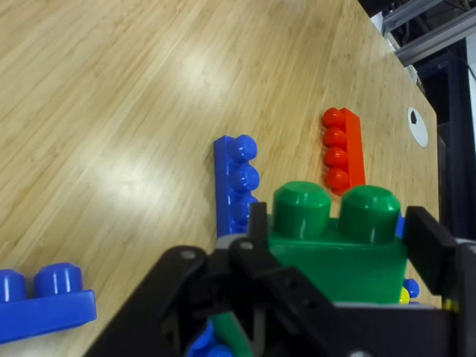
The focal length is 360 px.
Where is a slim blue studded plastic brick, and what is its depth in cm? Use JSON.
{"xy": [4, 318], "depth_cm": 18.8}
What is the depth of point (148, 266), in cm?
29.2
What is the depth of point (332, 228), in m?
0.172
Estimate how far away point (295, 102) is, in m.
0.506
